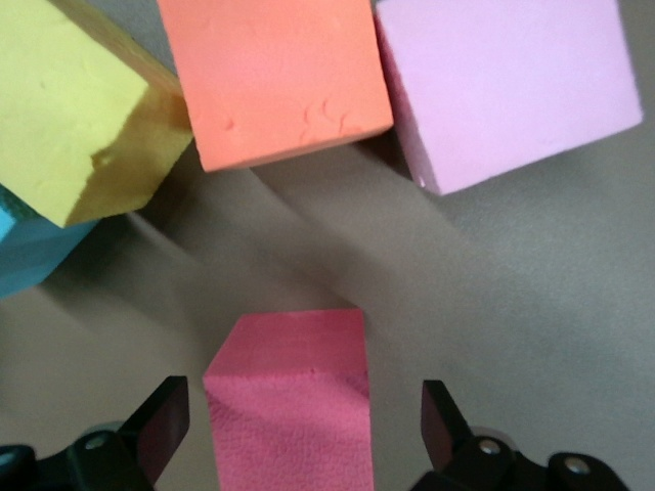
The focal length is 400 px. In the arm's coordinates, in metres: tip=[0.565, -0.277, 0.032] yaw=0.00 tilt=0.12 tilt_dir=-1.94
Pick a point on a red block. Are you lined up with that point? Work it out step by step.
Red block: pixel (292, 399)
Going straight down, the gripper lands at: (305, 399)
Error right in the picture ~ -0.003 m
Error up in the picture ~ 0.012 m
Picture right, in the arm's axes = (cos(yaw), sin(yaw)) = (cos(0.00), sin(0.00)) = (1.000, 0.000)
Picture up, in the arm's axes = (-sin(yaw), cos(yaw)) = (0.000, 1.000)
Move = error right * picture right + error up * picture up = -0.003 * (1.000, 0.000) + 0.012 * (0.000, 1.000) = (-0.003, 0.012) m
Target = tip + move = (0.565, -0.277) + (-0.003, 0.012) = (0.562, -0.265) m
Length of the move = sqrt((-0.003)**2 + 0.012**2) = 0.012 m
Lined up (within 0.02 m)? 0.012 < 0.02, so yes
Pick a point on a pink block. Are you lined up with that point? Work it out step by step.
Pink block: pixel (506, 87)
Going straight down, the gripper lands at: (305, 399)
Error right in the picture ~ 0.065 m
Error up in the picture ~ 0.116 m
Picture right, in the arm's axes = (cos(yaw), sin(yaw)) = (cos(0.00), sin(0.00)) = (1.000, 0.000)
Picture up, in the arm's axes = (-sin(yaw), cos(yaw)) = (0.000, 1.000)
Move = error right * picture right + error up * picture up = 0.065 * (1.000, 0.000) + 0.116 * (0.000, 1.000) = (0.065, 0.116) m
Target = tip + move = (0.565, -0.277) + (0.065, 0.116) = (0.630, -0.161) m
Length of the move = sqrt(0.065**2 + 0.116**2) = 0.133 m
Lined up (within 0.02 m)? 0.133 >= 0.02, so no
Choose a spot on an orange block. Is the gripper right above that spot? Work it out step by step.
Orange block: pixel (276, 77)
Going straight down, the gripper lands at: (305, 399)
Error right in the picture ~ -0.003 m
Error up in the picture ~ 0.121 m
Picture right, in the arm's axes = (cos(yaw), sin(yaw)) = (cos(0.00), sin(0.00)) = (1.000, 0.000)
Picture up, in the arm's axes = (-sin(yaw), cos(yaw)) = (0.000, 1.000)
Move = error right * picture right + error up * picture up = -0.003 * (1.000, 0.000) + 0.121 * (0.000, 1.000) = (-0.003, 0.121) m
Target = tip + move = (0.565, -0.277) + (-0.003, 0.121) = (0.562, -0.156) m
Length of the move = sqrt((-0.003)**2 + 0.121**2) = 0.121 m
Lined up (within 0.02 m)? 0.121 >= 0.02, so no
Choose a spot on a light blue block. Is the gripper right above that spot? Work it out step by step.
Light blue block: pixel (26, 256)
Going straight down, the gripper lands at: (305, 399)
Error right in the picture ~ -0.113 m
Error up in the picture ~ 0.061 m
Picture right, in the arm's axes = (cos(yaw), sin(yaw)) = (cos(0.00), sin(0.00)) = (1.000, 0.000)
Picture up, in the arm's axes = (-sin(yaw), cos(yaw)) = (0.000, 1.000)
Move = error right * picture right + error up * picture up = -0.113 * (1.000, 0.000) + 0.061 * (0.000, 1.000) = (-0.113, 0.061) m
Target = tip + move = (0.565, -0.277) + (-0.113, 0.061) = (0.452, -0.216) m
Length of the move = sqrt((-0.113)**2 + 0.061**2) = 0.128 m
Lined up (within 0.02 m)? 0.128 >= 0.02, so no
